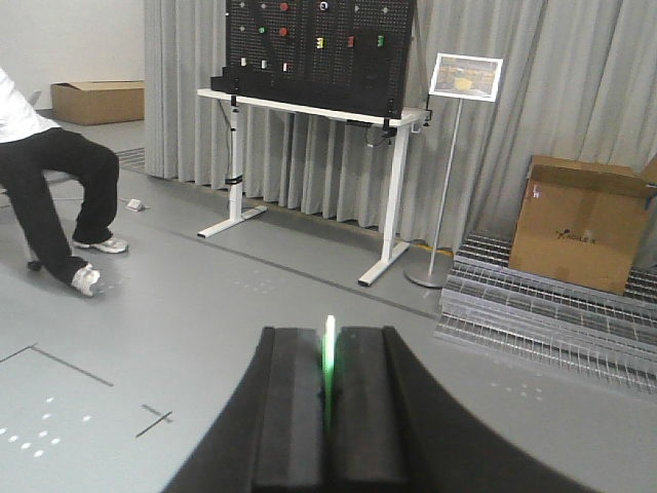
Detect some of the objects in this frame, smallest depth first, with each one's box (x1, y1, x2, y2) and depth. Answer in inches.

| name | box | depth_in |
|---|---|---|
| metal grate platform | [436, 234, 657, 395] | 81.3 |
| brown cardboard box | [509, 156, 657, 294] | 86.7 |
| black pegboard | [211, 0, 415, 118] | 90.6 |
| chair | [0, 170, 73, 271] | 95.7 |
| gray curtain | [145, 0, 657, 249] | 101.6 |
| metal sign stand | [404, 99, 464, 289] | 106.0 |
| white power adapter | [125, 198, 146, 212] | 130.5 |

